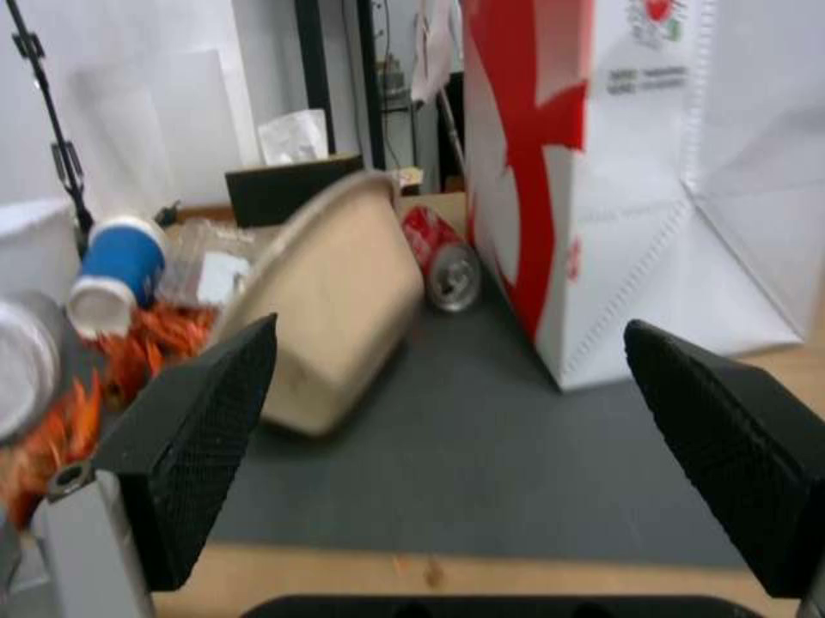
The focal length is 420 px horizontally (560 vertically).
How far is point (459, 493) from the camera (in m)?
0.25
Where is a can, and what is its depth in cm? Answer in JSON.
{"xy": [448, 260], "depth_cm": 40.7}
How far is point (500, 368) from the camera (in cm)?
33.9
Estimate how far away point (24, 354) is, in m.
0.33
